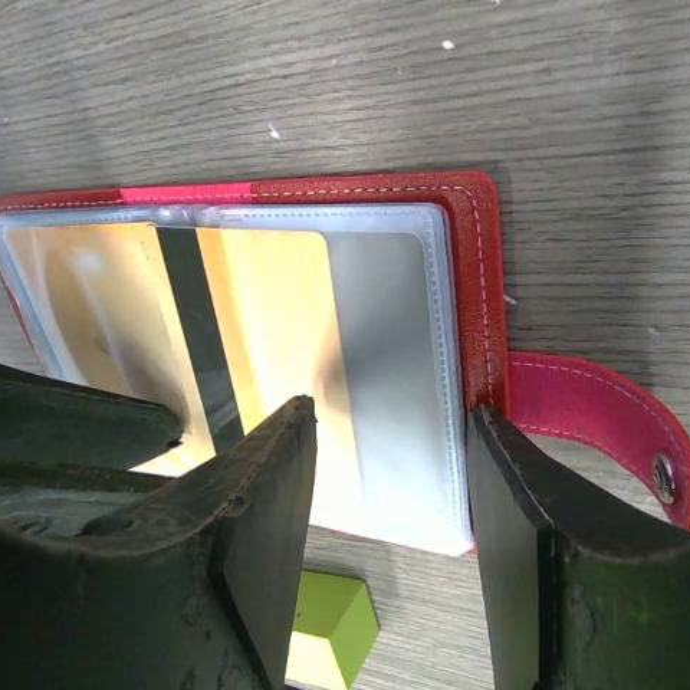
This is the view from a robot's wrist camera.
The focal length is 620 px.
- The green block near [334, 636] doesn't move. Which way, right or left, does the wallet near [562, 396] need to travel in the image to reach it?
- Left.
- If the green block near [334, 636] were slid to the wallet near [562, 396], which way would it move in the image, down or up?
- Up.
